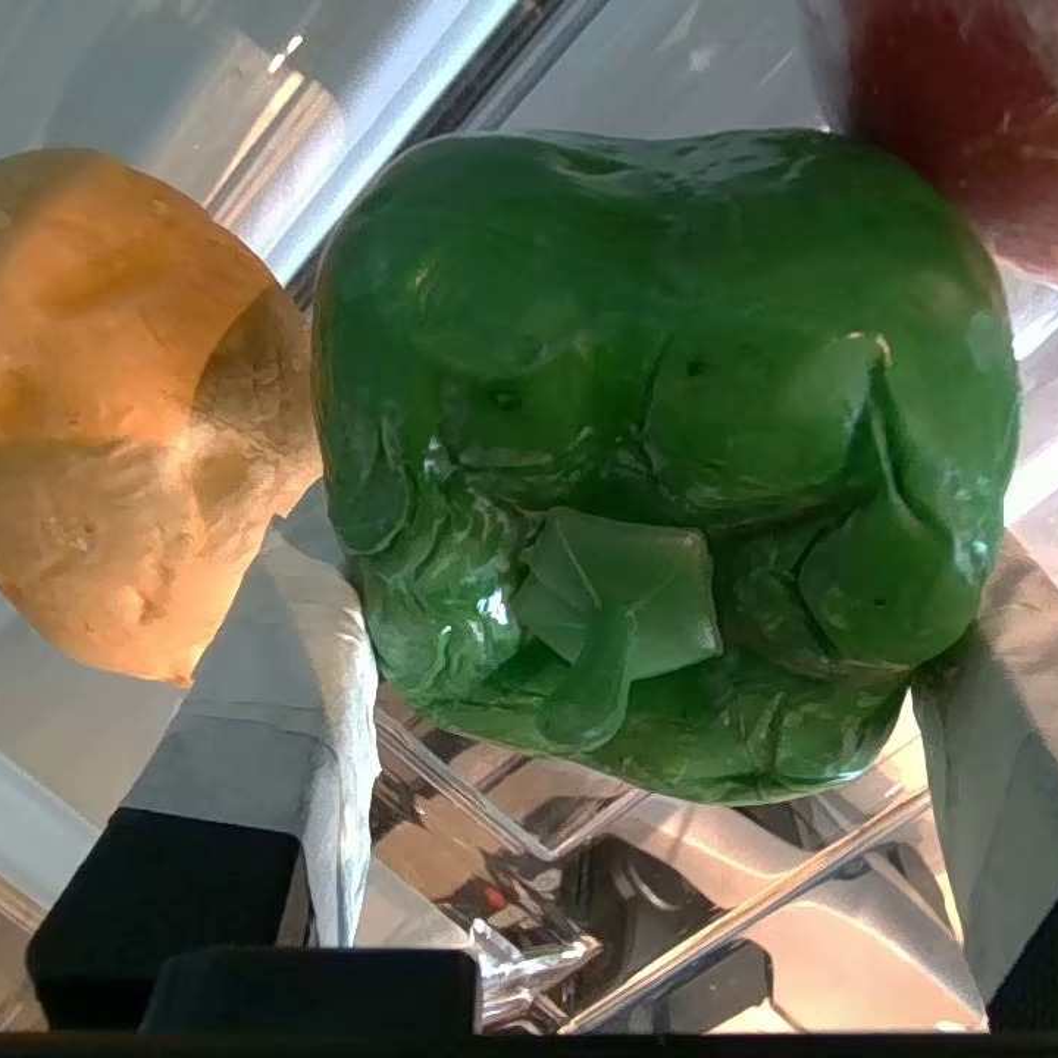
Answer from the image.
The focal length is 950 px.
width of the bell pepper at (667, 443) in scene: 0.064 meters
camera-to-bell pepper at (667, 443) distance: 0.082 meters
